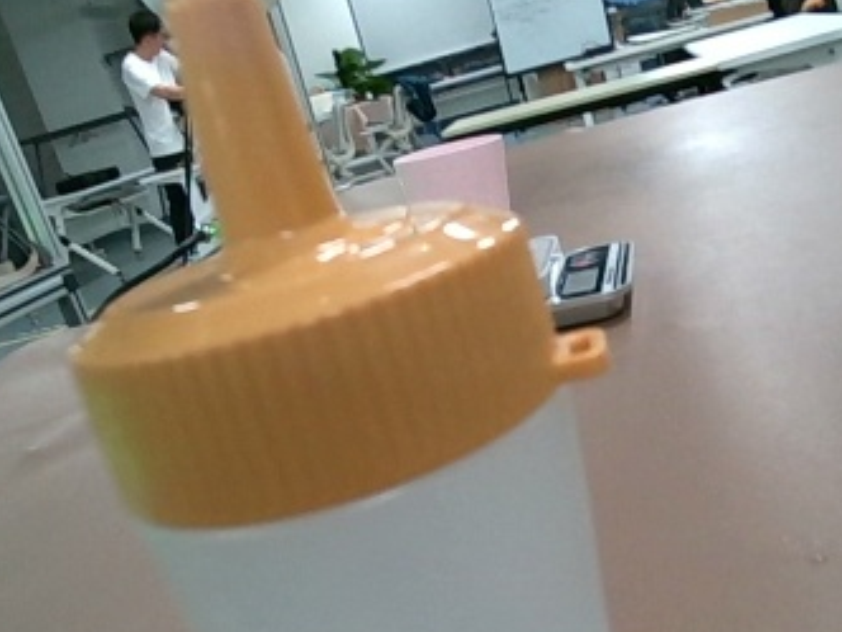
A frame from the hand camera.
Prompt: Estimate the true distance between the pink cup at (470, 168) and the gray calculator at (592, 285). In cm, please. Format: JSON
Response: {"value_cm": 11.1}

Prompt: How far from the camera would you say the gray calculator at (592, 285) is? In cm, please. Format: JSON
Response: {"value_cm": 63.7}

